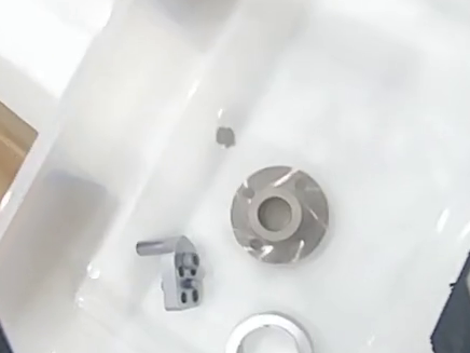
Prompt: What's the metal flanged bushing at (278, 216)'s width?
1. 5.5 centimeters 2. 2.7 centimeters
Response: 1

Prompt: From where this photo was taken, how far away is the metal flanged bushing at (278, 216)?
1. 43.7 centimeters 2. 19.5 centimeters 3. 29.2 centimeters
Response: 3

